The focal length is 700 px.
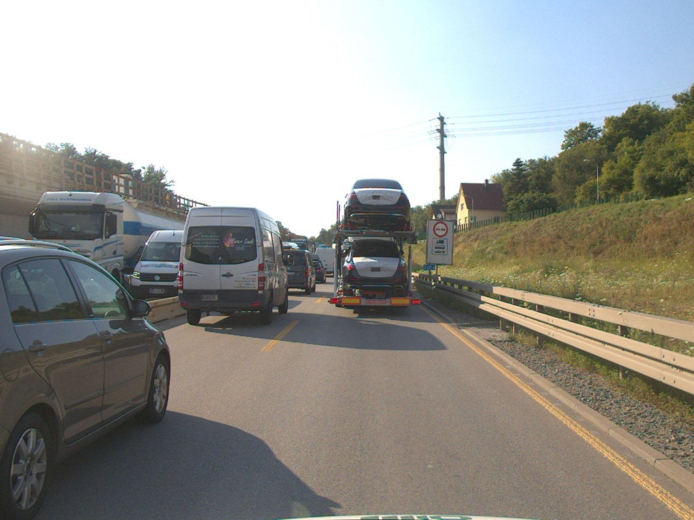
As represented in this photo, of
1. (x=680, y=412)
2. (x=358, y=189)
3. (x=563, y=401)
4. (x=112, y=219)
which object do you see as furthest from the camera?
(x=112, y=219)

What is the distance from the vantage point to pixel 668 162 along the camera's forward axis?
71.1 meters

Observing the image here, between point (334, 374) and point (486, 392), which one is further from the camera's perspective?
point (334, 374)

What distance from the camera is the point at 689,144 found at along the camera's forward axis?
69.5 m

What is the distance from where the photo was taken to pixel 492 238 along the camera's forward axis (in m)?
77.2

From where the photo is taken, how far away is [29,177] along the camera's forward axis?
33259 mm

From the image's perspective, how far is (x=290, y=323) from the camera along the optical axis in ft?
56.4

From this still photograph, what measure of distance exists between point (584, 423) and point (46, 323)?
187 inches

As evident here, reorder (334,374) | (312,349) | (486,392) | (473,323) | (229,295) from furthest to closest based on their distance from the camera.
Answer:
(473,323)
(229,295)
(312,349)
(334,374)
(486,392)

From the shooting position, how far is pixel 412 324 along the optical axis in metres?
17.0

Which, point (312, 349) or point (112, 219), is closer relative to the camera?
point (312, 349)

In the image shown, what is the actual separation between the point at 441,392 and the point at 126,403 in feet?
12.6

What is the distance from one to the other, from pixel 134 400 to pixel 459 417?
3044 mm

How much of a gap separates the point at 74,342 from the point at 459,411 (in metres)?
3.93

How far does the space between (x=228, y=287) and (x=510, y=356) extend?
22.2 feet

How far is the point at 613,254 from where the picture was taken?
45.7m

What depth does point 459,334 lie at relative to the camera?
14.5m

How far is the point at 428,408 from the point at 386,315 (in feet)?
39.3

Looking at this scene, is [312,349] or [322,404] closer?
[322,404]

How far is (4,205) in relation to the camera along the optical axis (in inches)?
1253

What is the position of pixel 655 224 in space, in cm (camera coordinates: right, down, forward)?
(2015, -219, 4491)

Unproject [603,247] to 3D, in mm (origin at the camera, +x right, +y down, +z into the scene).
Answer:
(17934, -822, 48155)

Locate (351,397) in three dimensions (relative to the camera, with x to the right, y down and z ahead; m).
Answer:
(0.05, 1.47, 7.87)
